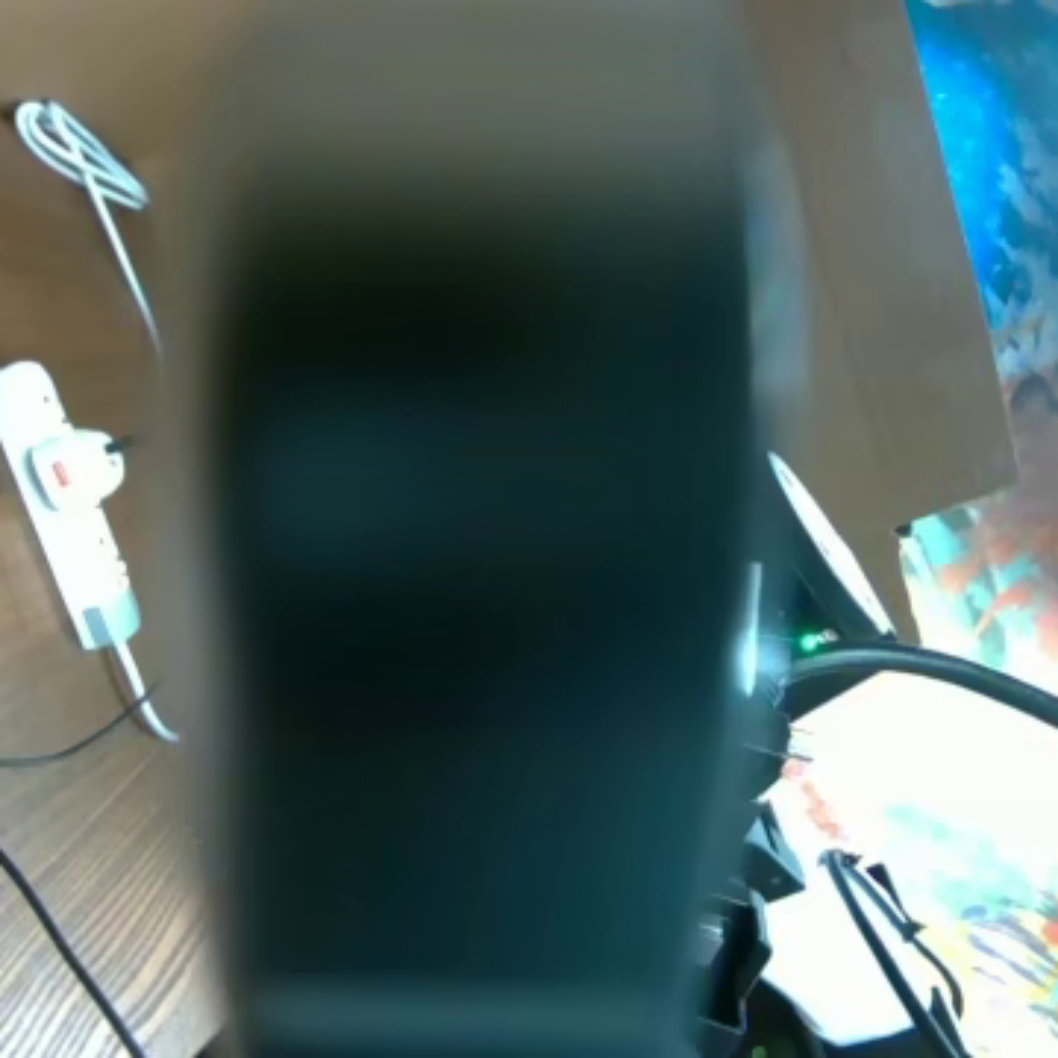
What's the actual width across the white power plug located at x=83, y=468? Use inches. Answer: Something like 2.3 inches.
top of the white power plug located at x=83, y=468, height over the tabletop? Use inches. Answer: Its top is 2.3 inches up.
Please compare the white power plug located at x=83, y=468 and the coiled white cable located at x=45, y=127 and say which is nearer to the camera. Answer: The white power plug is in front.
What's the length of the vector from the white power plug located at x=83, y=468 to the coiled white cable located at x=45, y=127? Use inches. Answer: Estimated: 14.0 inches.
